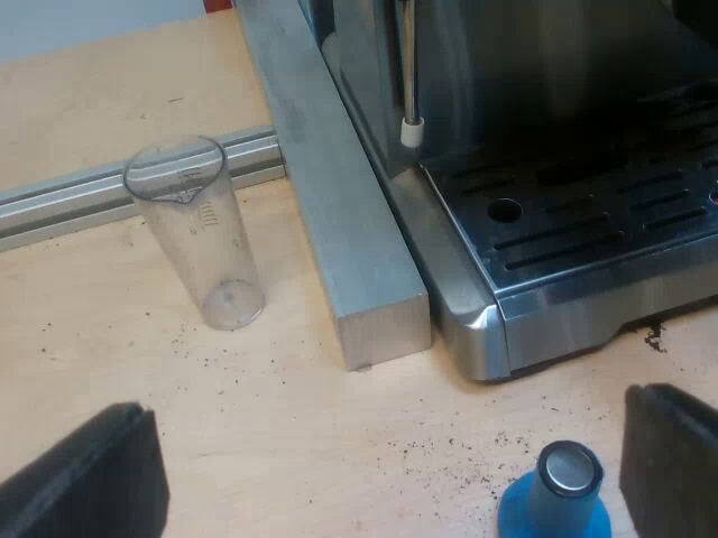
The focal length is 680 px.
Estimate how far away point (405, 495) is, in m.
0.343
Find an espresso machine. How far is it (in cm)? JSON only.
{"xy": [583, 224], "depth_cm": 37.3}
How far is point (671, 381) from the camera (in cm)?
37.0
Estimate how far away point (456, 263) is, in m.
0.367
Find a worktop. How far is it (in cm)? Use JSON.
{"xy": [281, 448], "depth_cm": 36.7}
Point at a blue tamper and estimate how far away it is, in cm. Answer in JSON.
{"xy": [558, 499], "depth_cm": 26.7}
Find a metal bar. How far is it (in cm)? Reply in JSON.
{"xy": [337, 213], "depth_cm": 40.5}
